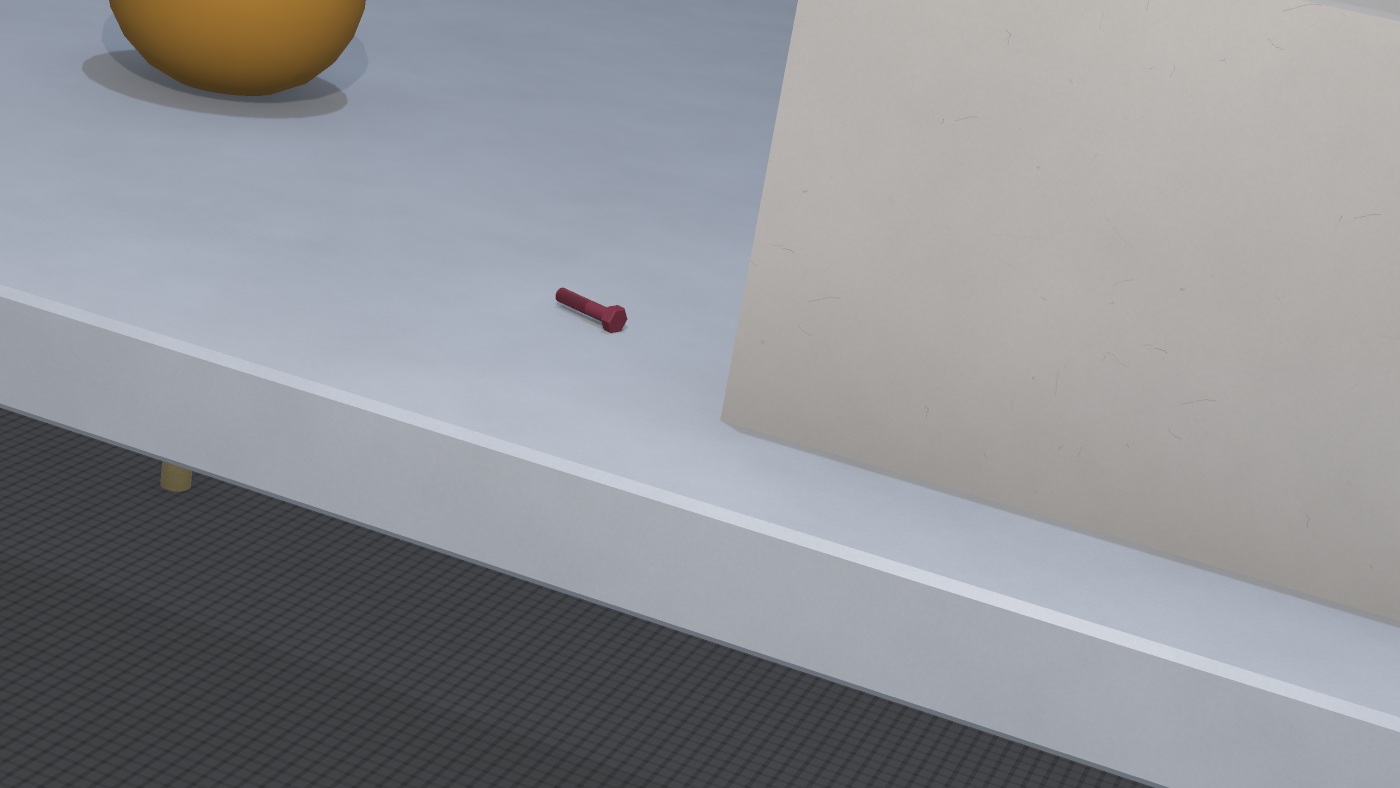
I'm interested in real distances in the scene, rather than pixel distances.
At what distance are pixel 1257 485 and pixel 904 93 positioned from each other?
11.1cm

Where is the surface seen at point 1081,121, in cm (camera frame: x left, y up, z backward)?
(-7.9, 5.7, -45.6)

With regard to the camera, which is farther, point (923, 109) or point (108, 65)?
point (108, 65)

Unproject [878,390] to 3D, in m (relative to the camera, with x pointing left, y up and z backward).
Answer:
(-0.040, 0.001, -0.487)

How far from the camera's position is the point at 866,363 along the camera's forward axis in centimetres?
48.7

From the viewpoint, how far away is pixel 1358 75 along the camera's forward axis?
0.434 m

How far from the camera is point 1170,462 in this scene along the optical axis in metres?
0.468

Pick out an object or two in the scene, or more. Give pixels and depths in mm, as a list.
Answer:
- bolt (594,310): 552 mm

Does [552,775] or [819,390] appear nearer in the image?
[819,390]

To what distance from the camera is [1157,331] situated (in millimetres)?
461

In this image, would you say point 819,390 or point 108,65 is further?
point 108,65

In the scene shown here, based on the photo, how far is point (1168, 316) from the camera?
1.508 feet

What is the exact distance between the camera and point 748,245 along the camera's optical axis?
0.648 metres

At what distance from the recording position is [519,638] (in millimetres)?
1889

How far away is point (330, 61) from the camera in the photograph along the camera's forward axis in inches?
27.87

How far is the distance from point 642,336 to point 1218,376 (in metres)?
0.154

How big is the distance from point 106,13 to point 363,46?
9.3 cm

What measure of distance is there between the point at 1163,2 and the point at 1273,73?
0.086 ft
